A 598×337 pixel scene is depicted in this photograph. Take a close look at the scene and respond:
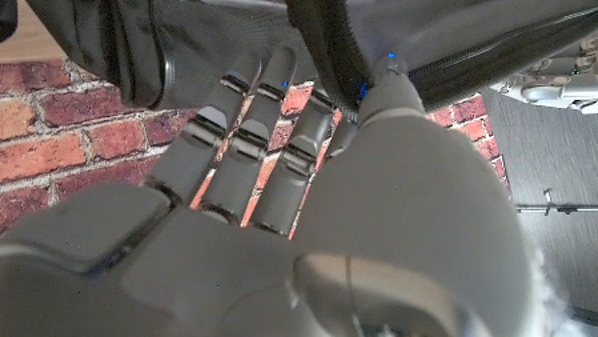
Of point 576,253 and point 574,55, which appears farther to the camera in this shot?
point 576,253

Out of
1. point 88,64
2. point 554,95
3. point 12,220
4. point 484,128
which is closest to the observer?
point 88,64

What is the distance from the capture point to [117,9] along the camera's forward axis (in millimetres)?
201

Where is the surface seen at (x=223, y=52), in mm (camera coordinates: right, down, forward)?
(-74, -104, 282)

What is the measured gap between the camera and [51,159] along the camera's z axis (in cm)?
51.6

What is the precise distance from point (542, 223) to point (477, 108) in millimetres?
1199

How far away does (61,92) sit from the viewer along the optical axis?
0.53 m

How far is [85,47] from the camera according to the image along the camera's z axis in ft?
0.75

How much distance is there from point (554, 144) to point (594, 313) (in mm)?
852

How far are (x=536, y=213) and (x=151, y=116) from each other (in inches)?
81.59

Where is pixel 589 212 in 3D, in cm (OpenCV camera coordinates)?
(148.0, 20.5, 157.3)

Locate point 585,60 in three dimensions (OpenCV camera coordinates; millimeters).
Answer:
(316, -111, 335)

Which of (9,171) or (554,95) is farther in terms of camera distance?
(9,171)

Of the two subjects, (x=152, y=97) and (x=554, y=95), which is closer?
(x=152, y=97)

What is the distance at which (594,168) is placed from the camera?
4.996 feet

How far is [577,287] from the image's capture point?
168.3 cm

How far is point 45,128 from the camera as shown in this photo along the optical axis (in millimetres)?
516

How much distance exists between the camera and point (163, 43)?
0.23 metres

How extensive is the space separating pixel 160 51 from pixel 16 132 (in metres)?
0.47

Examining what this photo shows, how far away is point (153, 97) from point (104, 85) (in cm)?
40.2

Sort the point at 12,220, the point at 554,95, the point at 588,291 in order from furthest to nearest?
1. the point at 588,291
2. the point at 12,220
3. the point at 554,95

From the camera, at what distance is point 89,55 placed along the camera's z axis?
0.772 feet
